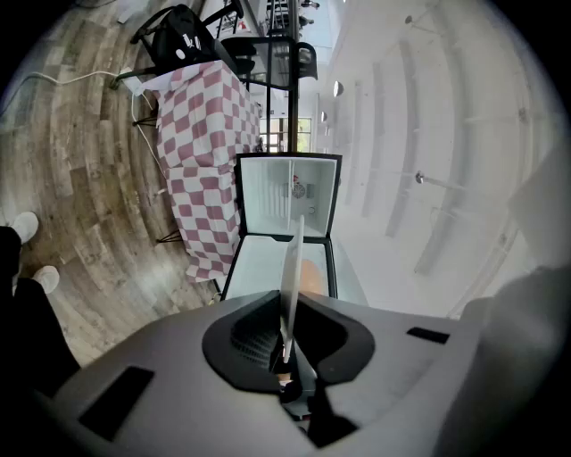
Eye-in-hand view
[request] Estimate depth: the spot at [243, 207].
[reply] 65.5 cm
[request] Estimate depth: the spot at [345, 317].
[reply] 6.2 cm
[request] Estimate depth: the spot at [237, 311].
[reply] 7.0 cm
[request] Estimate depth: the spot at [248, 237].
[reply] 61.9 cm
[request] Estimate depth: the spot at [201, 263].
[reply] 74.4 cm
